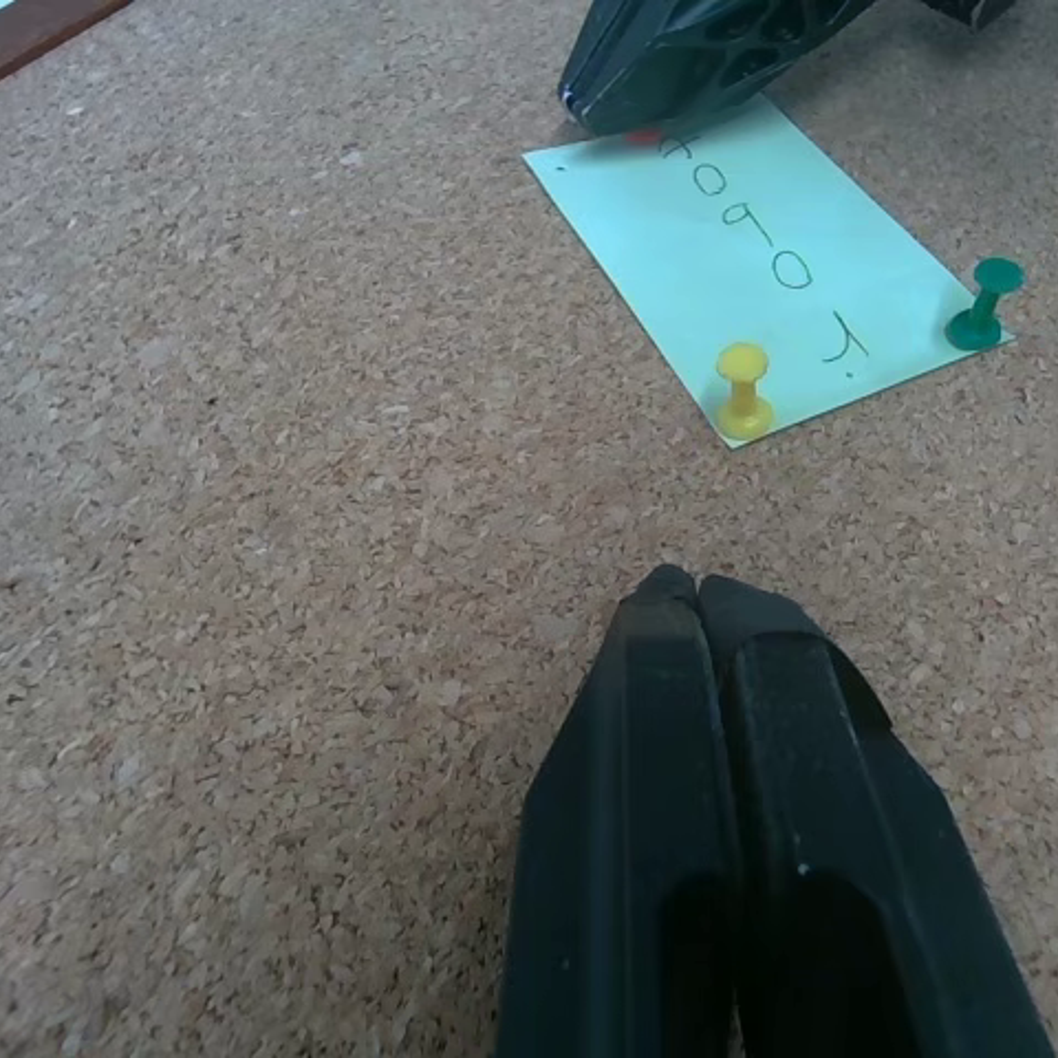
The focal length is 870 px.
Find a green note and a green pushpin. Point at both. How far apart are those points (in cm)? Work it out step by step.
Green note: pixel (732, 232), depth ≈ 15.0 cm
Green pushpin: pixel (977, 329), depth ≈ 13.3 cm
Offset in the image plane ≈ 4.1 cm
Depth offset = 15.0 − 13.3 = 1.7 cm
Total distance = √(offset in the image plane² + depth offset²) = √(4.1² + 1.7²) = 4.4 cm
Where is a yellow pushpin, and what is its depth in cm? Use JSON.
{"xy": [746, 417], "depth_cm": 12.3}
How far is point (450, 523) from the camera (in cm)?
11.6
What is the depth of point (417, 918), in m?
0.09
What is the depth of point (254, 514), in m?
0.12
